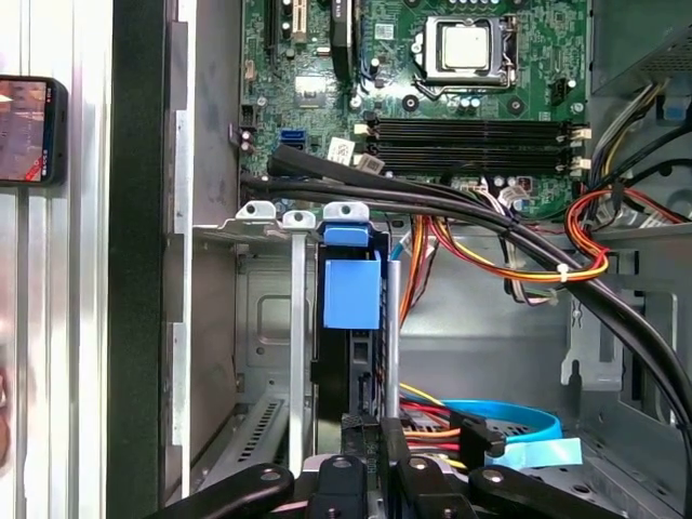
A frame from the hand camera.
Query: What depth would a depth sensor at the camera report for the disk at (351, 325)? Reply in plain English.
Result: Depth: 161 millimeters.
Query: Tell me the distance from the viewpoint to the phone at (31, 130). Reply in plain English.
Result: The depth is 306 millimeters.
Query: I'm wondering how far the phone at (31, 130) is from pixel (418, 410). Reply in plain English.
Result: That's roughly 327 millimeters.
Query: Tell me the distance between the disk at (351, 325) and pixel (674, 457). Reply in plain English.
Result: The distance is about 192 millimeters.
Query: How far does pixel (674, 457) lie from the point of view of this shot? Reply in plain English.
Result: It's roughly 218 millimeters from the lens.
